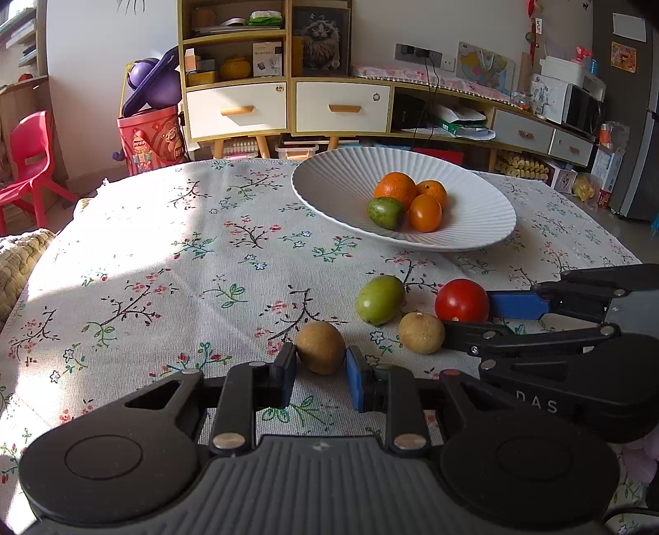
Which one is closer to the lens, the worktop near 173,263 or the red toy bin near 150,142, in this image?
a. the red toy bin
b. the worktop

b

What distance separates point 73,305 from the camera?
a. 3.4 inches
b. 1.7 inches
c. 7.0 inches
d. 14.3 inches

c

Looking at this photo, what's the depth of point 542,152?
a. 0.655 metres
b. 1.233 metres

b

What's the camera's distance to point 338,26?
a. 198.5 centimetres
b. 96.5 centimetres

b

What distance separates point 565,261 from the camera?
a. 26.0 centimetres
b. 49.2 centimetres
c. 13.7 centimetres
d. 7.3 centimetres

a

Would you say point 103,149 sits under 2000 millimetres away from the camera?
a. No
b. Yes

b

